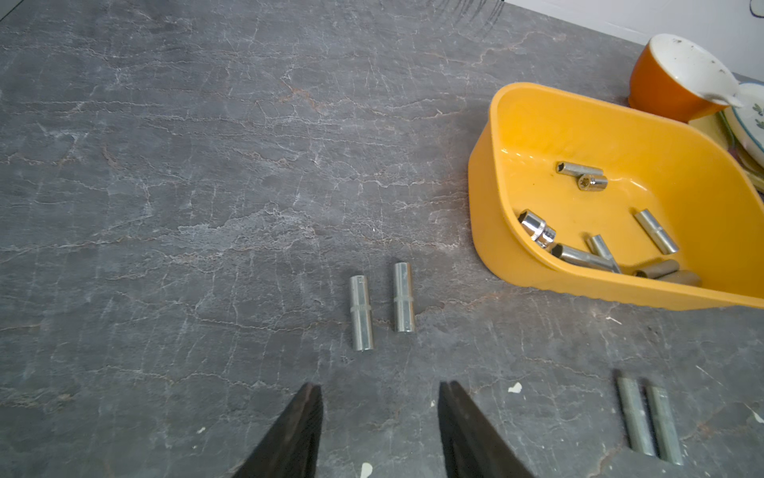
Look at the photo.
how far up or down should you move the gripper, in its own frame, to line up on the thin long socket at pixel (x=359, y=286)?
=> Down: 2.5 cm
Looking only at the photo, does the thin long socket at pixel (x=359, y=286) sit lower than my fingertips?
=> No
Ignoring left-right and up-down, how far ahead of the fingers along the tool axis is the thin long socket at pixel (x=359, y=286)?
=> 9.5 cm
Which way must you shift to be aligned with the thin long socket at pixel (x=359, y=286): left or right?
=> Left
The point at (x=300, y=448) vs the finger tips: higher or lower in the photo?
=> Lower
